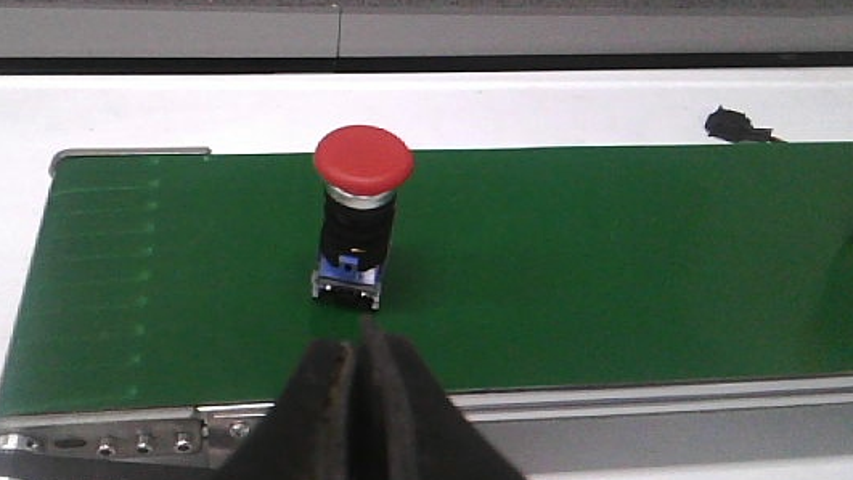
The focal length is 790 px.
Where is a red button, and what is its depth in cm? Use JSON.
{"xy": [362, 159], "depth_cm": 29.5}
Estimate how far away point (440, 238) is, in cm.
37.9
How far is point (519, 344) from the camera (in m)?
0.338
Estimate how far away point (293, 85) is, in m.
0.574
